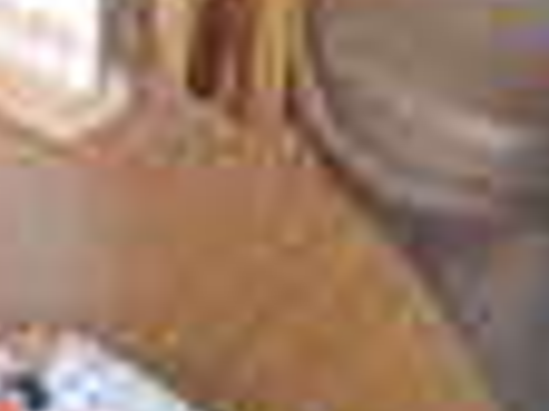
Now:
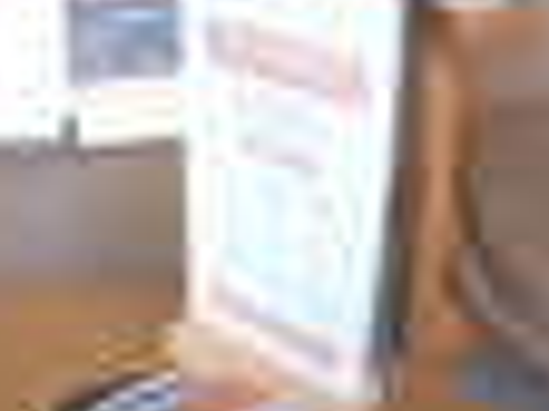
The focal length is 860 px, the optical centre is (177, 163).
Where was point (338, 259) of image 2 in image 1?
out of view
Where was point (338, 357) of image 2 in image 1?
[73, 42]
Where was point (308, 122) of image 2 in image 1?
out of view
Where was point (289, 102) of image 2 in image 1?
out of view
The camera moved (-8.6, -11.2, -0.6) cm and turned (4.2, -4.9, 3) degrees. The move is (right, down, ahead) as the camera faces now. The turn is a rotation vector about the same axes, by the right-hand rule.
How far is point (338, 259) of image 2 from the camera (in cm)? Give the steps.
In image 1: out of view, so can't triangulate
Estimated depth: about 35.3 cm
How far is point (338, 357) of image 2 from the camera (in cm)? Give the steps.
In image 1: (73, 42)
Lens distortion: too large to triangulate
Estimated depth: about 37.4 cm
